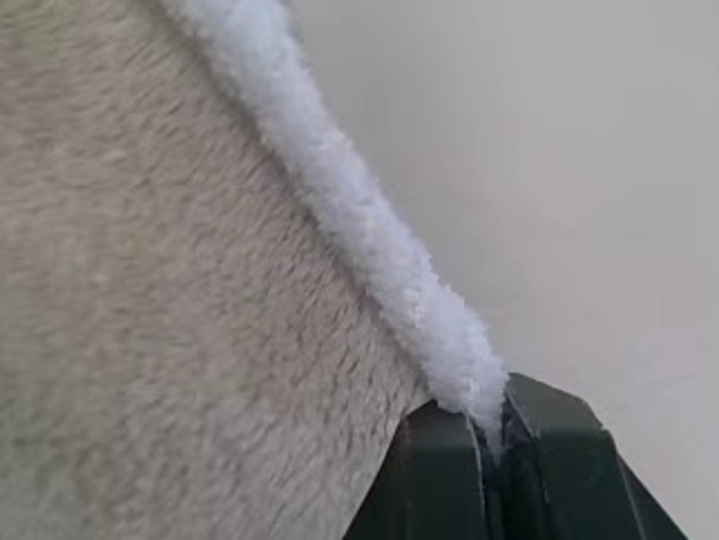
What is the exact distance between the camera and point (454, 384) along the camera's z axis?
0.295ft

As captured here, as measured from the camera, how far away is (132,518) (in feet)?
0.35

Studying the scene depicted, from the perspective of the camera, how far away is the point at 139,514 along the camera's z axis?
106mm

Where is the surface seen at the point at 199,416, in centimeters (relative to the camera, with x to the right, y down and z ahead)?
(-1.9, 1.8, 10.8)

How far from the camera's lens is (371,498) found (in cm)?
7.3

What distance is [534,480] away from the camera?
0.233ft

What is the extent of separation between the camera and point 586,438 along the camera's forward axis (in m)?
0.08

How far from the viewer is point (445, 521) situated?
6.7 centimetres

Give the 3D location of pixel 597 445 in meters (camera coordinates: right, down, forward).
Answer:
(0.021, 0.015, 0.075)

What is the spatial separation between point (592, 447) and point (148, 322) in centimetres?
6.0

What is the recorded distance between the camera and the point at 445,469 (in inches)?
2.88

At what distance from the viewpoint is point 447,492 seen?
0.07 m

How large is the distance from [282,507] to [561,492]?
0.151 feet

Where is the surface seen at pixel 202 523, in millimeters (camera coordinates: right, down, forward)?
(-19, 31, 105)
